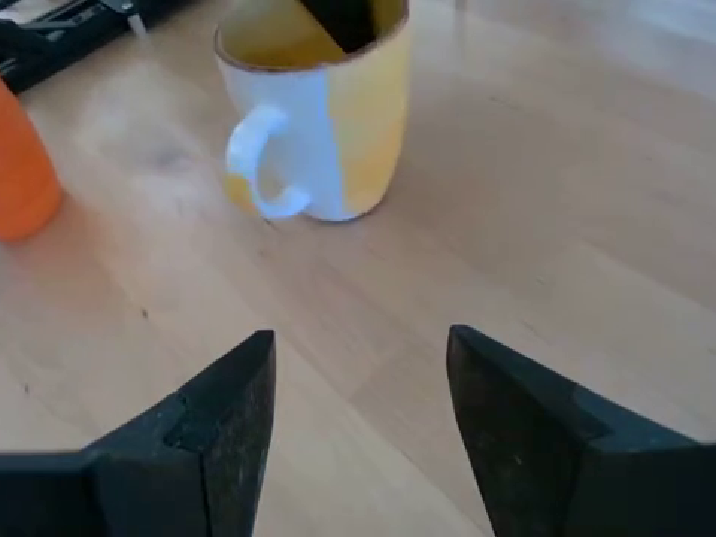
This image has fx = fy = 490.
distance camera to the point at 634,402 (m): 0.204
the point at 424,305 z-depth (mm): 241
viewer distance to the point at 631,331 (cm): 22.2
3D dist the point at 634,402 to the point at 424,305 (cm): 9.5
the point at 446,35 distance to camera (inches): 14.7
